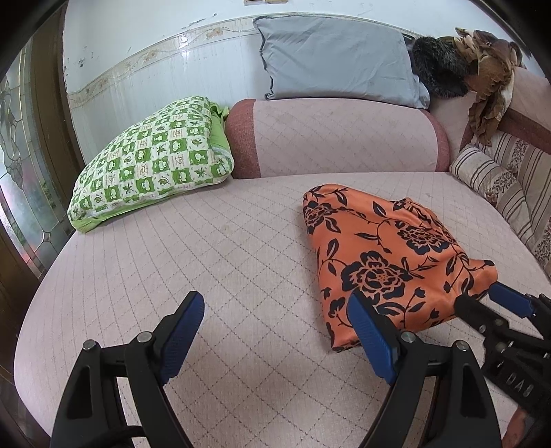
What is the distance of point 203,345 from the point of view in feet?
0.70

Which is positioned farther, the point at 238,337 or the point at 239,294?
the point at 239,294

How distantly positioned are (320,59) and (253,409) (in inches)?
33.48

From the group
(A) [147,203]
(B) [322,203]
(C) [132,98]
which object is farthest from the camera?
(C) [132,98]

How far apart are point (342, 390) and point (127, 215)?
1.972 feet

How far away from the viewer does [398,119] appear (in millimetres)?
522

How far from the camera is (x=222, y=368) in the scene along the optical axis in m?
0.19

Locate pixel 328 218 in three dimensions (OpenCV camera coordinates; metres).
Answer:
(0.073, -0.026, 0.285)

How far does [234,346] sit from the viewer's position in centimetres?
21.2

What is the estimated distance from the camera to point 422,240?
24.0cm

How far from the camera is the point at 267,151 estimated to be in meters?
0.56

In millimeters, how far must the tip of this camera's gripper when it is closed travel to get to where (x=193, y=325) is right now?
56

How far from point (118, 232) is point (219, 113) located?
521 millimetres

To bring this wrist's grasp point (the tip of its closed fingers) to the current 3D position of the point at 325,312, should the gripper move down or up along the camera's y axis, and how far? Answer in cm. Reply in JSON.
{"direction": "down", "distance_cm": 4.5}

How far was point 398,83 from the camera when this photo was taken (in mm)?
513

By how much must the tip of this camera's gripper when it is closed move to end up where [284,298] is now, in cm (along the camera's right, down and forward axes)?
(1.2, 4.3, 13.1)

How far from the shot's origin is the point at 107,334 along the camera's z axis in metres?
0.21

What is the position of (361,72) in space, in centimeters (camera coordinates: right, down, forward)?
(29.7, -56.4, 51.2)

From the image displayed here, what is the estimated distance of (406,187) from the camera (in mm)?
462

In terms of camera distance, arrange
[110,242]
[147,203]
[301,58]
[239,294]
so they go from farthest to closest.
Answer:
[301,58] > [147,203] > [110,242] > [239,294]

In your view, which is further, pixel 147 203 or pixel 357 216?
pixel 147 203

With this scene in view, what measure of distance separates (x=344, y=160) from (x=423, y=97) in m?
0.53

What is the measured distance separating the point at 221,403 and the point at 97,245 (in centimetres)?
47.1

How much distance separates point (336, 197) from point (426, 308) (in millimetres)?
225

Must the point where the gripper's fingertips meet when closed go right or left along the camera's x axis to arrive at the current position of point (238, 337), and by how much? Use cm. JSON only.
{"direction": "left", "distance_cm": 4.2}

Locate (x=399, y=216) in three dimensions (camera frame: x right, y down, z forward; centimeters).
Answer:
(20.2, -3.3, 29.8)

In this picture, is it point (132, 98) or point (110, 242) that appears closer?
point (110, 242)
